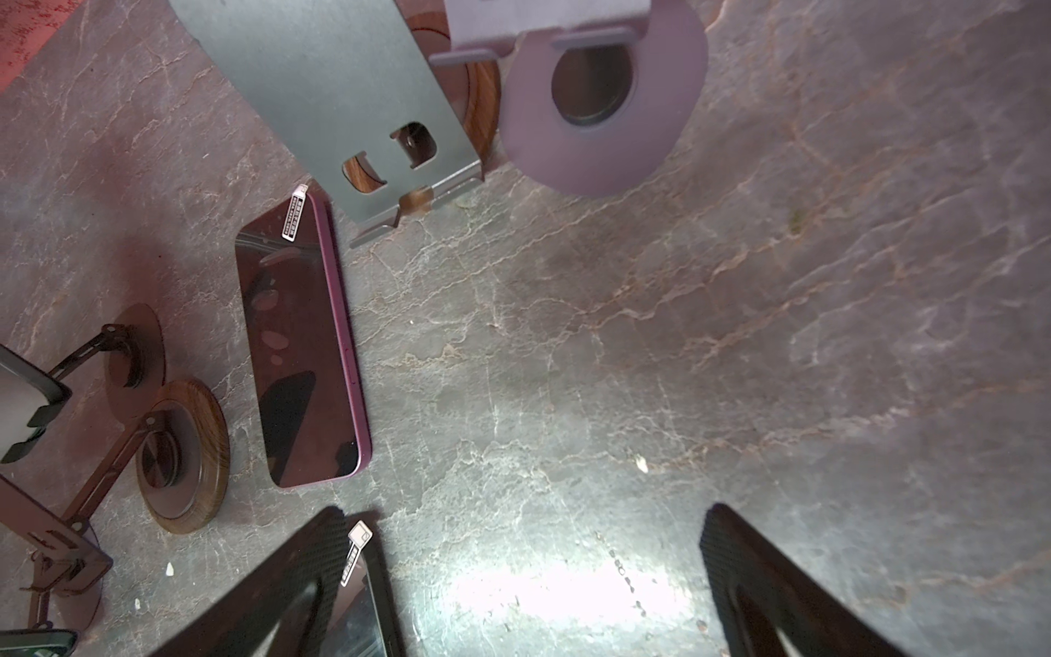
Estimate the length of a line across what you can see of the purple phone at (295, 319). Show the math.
True size: about 14.4 cm
Opposite edges: (275, 207), (324, 480)
Apparent size = sqrt((324 - 275)^2 + (480 - 207)^2) = 277 px
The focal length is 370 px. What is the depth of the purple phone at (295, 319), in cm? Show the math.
Distance = focal length * true size / apparent size = 370 * 14.4 / 277 = 19.2 cm
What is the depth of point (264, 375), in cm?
21.2
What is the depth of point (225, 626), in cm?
6.0
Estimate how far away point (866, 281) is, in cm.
11.9
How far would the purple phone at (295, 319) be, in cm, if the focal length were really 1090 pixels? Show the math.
Distance = focal length * true size / apparent size = 1090 * 14.4 / 277 = 56.7 cm
